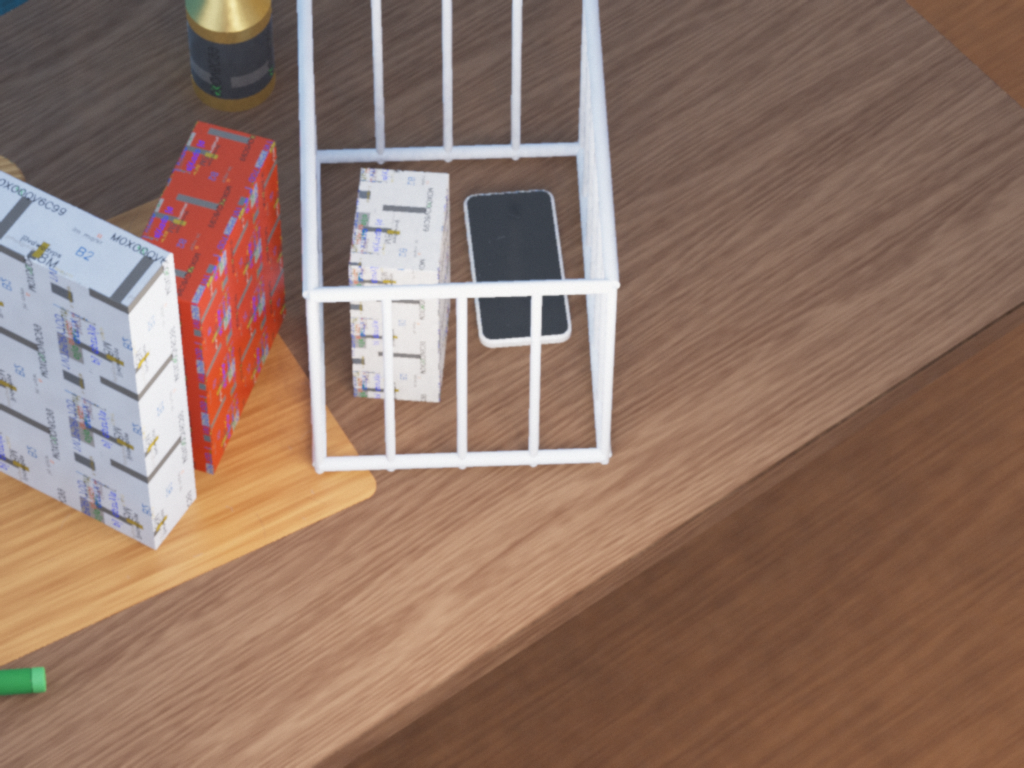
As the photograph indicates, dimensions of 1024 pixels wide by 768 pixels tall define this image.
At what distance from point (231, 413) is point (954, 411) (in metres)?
1.063

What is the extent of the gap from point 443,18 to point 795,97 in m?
0.332

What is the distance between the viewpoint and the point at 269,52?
126.22 inches

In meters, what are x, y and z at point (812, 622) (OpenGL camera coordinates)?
(0.275, -0.219, -3.744)

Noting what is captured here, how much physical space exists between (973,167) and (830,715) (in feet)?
2.218

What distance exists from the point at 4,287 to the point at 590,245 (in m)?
0.521

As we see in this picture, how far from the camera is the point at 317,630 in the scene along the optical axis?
115.99 inches

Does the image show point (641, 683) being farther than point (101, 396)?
Yes

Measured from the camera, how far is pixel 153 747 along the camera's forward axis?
2887mm

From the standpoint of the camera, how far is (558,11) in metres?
3.297

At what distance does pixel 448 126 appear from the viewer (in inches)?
124.73

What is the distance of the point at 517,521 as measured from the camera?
3.003 meters

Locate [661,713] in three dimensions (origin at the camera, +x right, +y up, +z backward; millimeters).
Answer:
(135, -297, -3685)

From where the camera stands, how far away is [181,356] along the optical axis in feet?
9.414

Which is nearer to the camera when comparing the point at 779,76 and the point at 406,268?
the point at 406,268

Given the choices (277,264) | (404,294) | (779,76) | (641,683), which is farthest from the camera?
(641,683)

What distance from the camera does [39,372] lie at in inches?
113.45

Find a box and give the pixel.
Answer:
(222,274)
